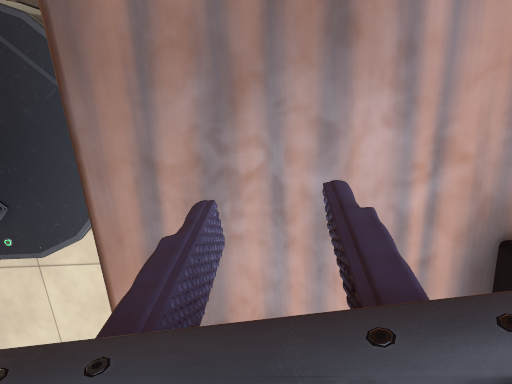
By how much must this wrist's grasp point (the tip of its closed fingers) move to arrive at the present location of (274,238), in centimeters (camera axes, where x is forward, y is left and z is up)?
(11.2, -0.6, -2.5)

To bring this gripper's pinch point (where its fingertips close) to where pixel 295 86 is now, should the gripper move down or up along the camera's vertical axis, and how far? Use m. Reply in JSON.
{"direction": "up", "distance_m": 0.081}

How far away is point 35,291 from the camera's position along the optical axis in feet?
4.191

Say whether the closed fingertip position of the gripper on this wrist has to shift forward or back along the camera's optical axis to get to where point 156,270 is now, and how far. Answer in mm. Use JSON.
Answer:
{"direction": "back", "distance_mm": 61}

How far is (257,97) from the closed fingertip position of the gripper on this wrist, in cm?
10.7

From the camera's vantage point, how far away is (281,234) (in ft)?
0.969

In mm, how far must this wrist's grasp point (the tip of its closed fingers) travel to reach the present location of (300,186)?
100

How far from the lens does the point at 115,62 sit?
0.261 meters

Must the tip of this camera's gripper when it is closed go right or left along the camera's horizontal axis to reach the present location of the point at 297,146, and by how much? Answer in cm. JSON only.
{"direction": "right", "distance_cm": 2.1}

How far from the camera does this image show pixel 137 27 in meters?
0.252

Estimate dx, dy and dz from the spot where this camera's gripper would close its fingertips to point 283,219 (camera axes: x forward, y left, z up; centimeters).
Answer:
(10.6, -1.3, -1.0)

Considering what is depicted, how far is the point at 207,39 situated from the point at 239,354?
0.744ft

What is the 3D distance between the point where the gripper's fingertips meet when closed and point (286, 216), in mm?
106

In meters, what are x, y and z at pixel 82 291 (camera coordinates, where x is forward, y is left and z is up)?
(1.266, 0.566, -0.324)

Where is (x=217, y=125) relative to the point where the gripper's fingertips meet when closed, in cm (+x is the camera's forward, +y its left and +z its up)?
(8.5, 3.5, 5.7)

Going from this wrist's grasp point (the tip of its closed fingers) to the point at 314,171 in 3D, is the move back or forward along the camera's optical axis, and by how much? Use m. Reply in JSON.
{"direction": "forward", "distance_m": 0.092}

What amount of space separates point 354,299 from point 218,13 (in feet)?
0.689

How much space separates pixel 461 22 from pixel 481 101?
0.052 metres

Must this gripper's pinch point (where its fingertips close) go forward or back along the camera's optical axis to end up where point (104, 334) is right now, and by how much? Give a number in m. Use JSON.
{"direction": "back", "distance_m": 0.088}

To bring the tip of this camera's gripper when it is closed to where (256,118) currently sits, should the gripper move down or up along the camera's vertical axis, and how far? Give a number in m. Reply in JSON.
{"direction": "up", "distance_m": 0.061}
